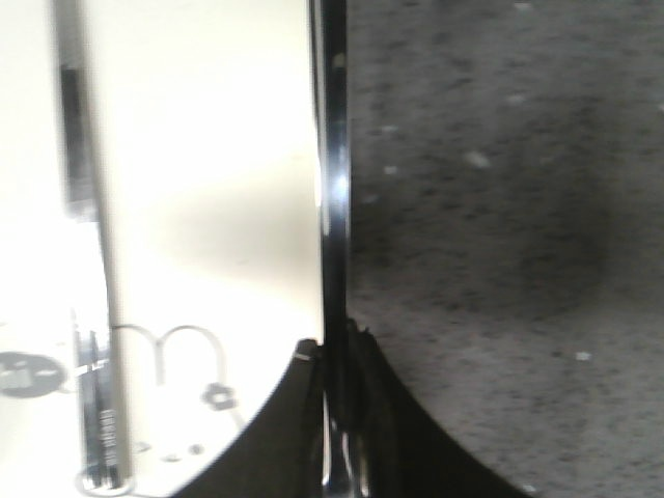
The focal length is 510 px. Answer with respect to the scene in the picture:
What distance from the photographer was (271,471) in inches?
2.62

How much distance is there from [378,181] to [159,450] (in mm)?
129

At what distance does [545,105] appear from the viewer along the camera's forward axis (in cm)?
16.8

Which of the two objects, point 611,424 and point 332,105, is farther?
point 611,424

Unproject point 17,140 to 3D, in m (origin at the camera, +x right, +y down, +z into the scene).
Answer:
(-0.104, -0.032, 0.172)

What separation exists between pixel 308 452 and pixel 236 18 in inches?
5.42

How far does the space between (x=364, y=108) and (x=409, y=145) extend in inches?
0.76

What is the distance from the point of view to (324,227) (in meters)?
0.170

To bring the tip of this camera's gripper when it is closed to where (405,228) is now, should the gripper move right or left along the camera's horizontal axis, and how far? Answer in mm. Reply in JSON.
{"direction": "right", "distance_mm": 23}

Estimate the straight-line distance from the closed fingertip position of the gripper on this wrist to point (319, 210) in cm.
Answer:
7.0

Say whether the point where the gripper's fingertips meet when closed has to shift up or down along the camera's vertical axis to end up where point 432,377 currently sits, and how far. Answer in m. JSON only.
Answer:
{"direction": "down", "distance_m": 0.019}

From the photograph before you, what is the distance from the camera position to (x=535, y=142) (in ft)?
0.557

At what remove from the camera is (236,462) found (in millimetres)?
69

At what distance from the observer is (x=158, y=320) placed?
7.21 inches

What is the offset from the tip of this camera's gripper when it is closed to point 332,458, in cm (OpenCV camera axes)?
(-0.2, 2.0, 0.5)

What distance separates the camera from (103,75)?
0.549ft

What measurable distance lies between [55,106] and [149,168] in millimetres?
36

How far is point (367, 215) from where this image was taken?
176 millimetres

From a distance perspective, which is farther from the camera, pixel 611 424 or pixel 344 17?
pixel 611 424

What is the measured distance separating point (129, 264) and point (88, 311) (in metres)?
0.023

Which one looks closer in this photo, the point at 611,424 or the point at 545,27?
the point at 545,27

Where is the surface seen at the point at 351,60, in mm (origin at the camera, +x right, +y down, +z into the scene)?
(7, -57, 166)

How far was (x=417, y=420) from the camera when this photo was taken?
79mm

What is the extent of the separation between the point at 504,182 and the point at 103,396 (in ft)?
0.531

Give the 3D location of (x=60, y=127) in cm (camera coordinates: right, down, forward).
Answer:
(-8.9, -3.6, 17.1)
